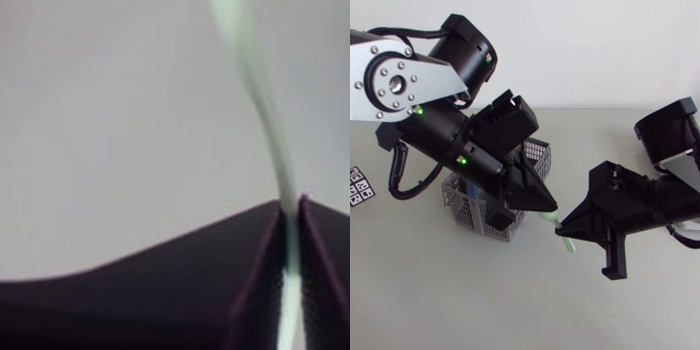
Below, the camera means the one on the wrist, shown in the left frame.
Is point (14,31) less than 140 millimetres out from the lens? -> no
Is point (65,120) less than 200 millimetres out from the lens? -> no
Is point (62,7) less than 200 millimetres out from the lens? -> no
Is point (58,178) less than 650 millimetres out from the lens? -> yes
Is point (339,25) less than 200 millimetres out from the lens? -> no
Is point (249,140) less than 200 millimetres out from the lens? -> no
